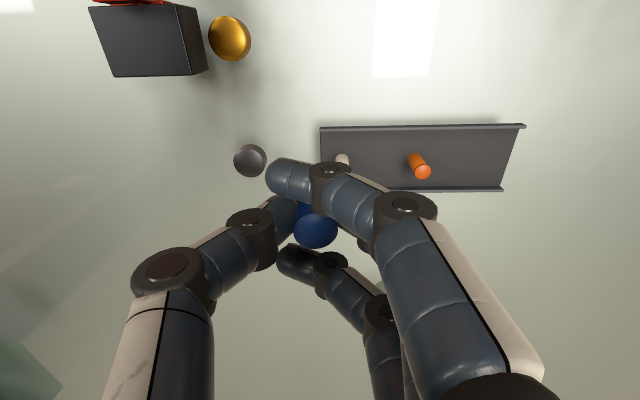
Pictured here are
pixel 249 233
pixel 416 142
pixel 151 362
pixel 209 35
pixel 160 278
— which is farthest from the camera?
pixel 416 142

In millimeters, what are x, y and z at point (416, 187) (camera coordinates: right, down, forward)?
(141, -18, 402)

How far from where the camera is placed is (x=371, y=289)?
111mm

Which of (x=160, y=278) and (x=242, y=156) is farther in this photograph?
(x=242, y=156)

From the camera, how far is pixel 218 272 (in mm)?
95

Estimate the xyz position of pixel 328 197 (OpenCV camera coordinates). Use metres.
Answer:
(0.003, -0.001, 0.093)

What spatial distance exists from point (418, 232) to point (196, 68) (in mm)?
331

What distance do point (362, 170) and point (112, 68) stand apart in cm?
31.8

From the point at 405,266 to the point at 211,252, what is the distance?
67 mm

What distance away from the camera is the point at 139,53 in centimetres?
29.1

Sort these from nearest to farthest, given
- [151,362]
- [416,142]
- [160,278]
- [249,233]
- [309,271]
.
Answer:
[151,362] → [160,278] → [249,233] → [309,271] → [416,142]

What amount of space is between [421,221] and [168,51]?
32.9cm

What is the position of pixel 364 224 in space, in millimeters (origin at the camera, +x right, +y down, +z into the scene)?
(13, 7, 82)

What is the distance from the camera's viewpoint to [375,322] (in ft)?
0.320

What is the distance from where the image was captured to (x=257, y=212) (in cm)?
11.7

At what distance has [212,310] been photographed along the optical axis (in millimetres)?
97

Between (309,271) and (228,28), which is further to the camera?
(228,28)

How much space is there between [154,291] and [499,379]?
84mm

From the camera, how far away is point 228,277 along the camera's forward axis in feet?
0.318

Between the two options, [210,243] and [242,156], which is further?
[242,156]

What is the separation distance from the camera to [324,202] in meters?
0.095

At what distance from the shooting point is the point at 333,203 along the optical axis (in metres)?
0.092

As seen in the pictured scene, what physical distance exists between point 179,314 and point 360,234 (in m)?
0.055
